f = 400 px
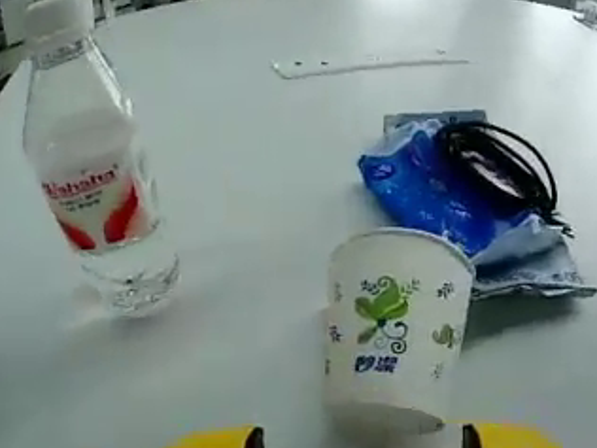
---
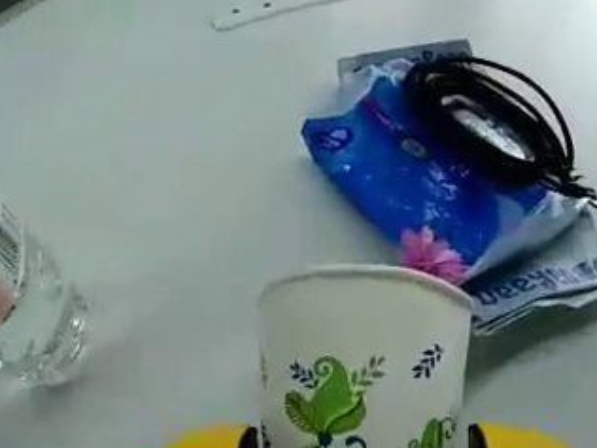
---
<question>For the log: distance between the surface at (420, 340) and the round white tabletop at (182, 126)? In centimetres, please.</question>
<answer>About 22.6 cm.</answer>
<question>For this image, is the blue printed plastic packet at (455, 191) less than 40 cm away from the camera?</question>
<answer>Yes.</answer>
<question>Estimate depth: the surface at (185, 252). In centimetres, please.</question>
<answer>About 20.0 cm.</answer>
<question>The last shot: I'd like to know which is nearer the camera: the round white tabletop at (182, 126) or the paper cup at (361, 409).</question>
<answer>The paper cup.</answer>
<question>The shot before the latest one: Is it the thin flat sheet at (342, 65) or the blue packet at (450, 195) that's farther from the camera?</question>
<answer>The thin flat sheet.</answer>
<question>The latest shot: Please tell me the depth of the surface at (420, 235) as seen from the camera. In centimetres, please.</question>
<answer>About 16.1 cm.</answer>
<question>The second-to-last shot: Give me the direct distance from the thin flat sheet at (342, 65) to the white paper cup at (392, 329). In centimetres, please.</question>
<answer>About 42.1 cm.</answer>
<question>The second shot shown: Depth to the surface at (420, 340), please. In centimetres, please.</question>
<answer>About 10.0 cm.</answer>
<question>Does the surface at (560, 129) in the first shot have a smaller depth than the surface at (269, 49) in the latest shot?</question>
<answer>No.</answer>
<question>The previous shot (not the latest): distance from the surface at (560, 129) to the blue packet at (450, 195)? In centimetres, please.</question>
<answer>About 25.9 cm.</answer>
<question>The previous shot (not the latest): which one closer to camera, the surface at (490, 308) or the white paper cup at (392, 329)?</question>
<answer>The white paper cup at (392, 329).</answer>
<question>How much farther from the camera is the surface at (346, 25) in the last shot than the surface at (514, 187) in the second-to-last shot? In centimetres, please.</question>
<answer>5.9 cm.</answer>
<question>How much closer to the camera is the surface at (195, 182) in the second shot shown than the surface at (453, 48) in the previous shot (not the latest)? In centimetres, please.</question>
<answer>34.5 cm.</answer>
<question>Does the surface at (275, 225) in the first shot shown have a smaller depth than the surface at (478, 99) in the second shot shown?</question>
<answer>No.</answer>
